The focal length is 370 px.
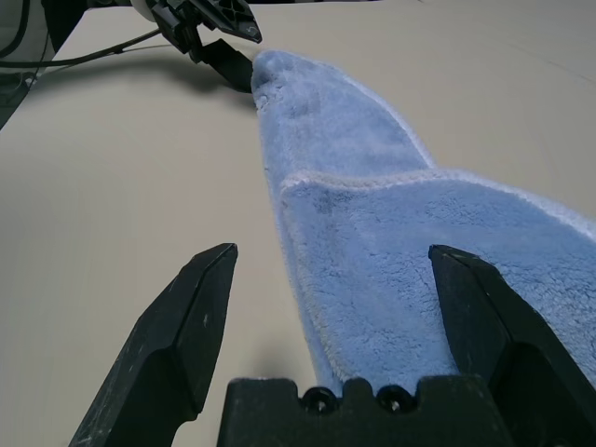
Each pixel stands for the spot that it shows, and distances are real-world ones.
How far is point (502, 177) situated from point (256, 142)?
17.6 cm

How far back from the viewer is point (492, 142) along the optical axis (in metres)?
0.27

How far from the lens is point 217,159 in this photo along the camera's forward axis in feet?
0.88

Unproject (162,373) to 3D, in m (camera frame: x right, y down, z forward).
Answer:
(-0.027, 0.031, 0.076)

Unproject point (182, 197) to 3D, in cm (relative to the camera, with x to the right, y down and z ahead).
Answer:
(-7.1, -1.7, 23.5)

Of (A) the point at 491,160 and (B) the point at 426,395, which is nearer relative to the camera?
(B) the point at 426,395

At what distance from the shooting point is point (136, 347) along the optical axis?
0.07 m

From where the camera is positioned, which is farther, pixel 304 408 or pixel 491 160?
pixel 491 160

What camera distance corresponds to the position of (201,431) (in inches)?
5.40

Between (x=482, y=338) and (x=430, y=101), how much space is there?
0.956 feet

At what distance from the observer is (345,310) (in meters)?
0.16

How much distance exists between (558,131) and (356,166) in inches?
7.32

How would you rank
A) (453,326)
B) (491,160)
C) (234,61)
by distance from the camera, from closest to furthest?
(453,326), (491,160), (234,61)

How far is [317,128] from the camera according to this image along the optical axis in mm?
267

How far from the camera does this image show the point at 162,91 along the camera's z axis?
0.35 metres

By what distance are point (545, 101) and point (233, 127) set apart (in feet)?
0.96

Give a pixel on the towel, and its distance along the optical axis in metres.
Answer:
(391, 261), 0.172 metres

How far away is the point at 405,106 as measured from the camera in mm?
315
